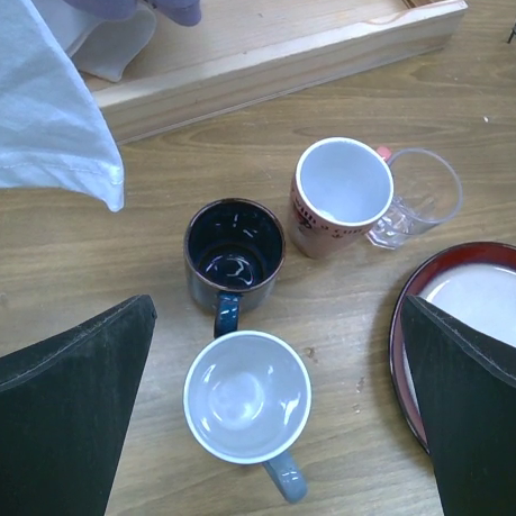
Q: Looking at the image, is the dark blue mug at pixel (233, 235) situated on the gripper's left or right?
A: Left, as far as I can tell.
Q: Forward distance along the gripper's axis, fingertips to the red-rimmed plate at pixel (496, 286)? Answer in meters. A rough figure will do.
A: 0.13 meters in the pointing direction.
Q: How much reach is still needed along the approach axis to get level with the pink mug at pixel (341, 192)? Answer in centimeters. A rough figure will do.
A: 18 centimeters more.
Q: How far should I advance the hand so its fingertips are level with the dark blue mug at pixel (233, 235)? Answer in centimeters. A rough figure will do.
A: Approximately 13 centimeters.
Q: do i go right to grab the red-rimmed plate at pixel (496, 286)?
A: Yep
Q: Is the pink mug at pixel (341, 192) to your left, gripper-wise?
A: Nope
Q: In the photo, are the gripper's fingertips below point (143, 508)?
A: Nope.
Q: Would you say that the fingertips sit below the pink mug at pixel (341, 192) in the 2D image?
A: Yep.
